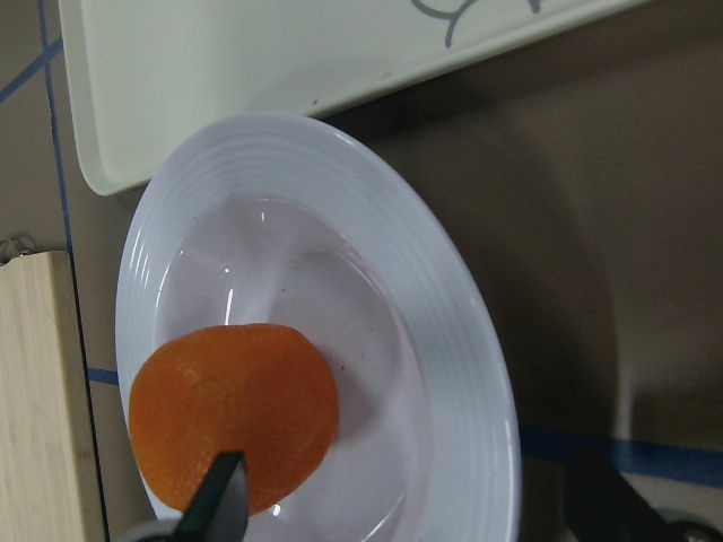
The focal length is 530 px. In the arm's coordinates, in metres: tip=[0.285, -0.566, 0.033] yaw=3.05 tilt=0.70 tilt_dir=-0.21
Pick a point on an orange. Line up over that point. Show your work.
Orange: at (233, 412)
Spot straight below the gripper: (428, 446)
Offset right in the picture ≈ -0.046 m
Offset up in the picture ≈ 0.013 m
Picture right, in the arm's axes = (cos(yaw), sin(yaw)) = (cos(3.05), sin(3.05)) = (-0.996, 0.091)
Picture up, in the arm's axes = (-sin(yaw), cos(yaw)) = (-0.091, -0.996)
Move = offset right * picture right + offset up * picture up = -0.046 * (-0.996, 0.091) + 0.013 * (-0.091, -0.996) = (0.045, -0.017) m
Goal = tip + move = (0.285, -0.566) + (0.045, -0.017) = (0.330, -0.583) m
Length of the move = sqrt(0.045^2 + (-0.017)^2) = 0.048 m
Lined up to begin with (within 0.02 m)? 0.048 >= 0.02, so no
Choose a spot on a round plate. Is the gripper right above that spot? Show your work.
Round plate: at (452, 340)
Spot straight below the gripper: (428, 446)
Offset right in the picture ≈ 0.018 m
Offset up in the picture ≈ 0.038 m
Picture right, in the arm's axes = (cos(yaw), sin(yaw)) = (cos(3.05), sin(3.05)) = (-0.996, 0.091)
Picture up, in the arm's axes = (-sin(yaw), cos(yaw)) = (-0.091, -0.996)
Move = offset right * picture right + offset up * picture up = 0.018 * (-0.996, 0.091) + 0.038 * (-0.091, -0.996) = (-0.021, -0.036) m
Goal = tip + move = (0.285, -0.566) + (-0.021, -0.036) = (0.264, -0.602) m
Length of the move = sqrt((-0.021)^2 + (-0.036)^2) = 0.042 m
Lined up (within 0.02 m)? 0.042 >= 0.02, so no
